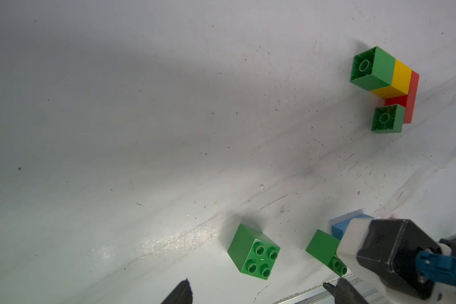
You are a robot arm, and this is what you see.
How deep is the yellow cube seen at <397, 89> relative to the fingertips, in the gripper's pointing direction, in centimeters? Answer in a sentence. Depth-wise, along the approach, the yellow cube seen at <397, 89> lies in front of the fingers by 22.1 centimeters.
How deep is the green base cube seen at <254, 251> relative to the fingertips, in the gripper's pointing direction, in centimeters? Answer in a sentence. Depth-wise, along the approach, the green base cube seen at <254, 251> lies in front of the fingers by 7.3 centimeters.
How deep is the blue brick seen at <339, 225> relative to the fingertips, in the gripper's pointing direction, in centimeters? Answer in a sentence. Depth-wise, along the approach, the blue brick seen at <339, 225> lies in front of the fingers by 15.9 centimeters.
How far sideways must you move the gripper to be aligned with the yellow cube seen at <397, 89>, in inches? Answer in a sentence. With respect to the gripper tips, the lateral displacement of the yellow cube seen at <397, 89> is 7.3 inches to the right.
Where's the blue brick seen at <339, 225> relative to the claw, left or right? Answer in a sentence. To bring the tool in line with the blue brick seen at <339, 225>, nudge it right.
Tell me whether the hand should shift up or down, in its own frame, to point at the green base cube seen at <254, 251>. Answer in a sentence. For pointing at the green base cube seen at <254, 251>, the required vertical shift in the tool frame is down.
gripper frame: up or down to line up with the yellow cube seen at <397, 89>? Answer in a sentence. In gripper coordinates, the vertical direction toward the yellow cube seen at <397, 89> is up.
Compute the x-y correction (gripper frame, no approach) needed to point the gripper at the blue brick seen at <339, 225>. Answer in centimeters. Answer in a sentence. The in-plane displacement from the gripper axis to the blue brick seen at <339, 225> amounts to 11.6 centimeters to the right and 10.0 centimeters down.
